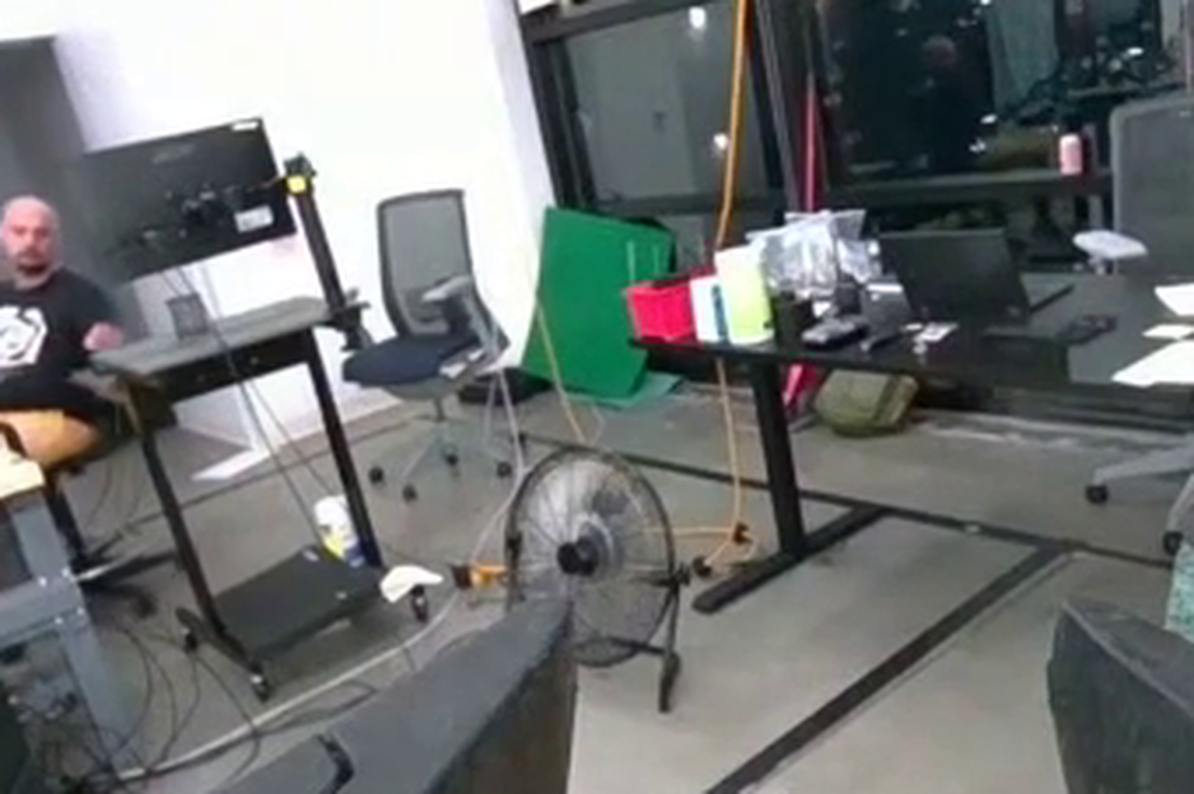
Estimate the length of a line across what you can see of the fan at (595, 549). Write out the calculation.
True span ≈ 57.5 cm
Opposite edges: (587, 664), (603, 451)
Apparent span = sqrt((603 - 587)^2 + (664 - 451)^2) = 214 px
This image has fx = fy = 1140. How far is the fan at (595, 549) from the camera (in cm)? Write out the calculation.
Depth = focal length * true span / apparent span = 1140 * 57.5 / 214 = 306.3 cm
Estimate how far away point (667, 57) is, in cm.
535.5
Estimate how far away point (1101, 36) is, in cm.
404.8
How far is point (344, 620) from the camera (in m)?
3.38
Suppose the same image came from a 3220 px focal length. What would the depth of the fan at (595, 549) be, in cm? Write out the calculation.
Depth = focal length * true span / apparent span = 3220 * 57.5 / 214 = 865.2 cm
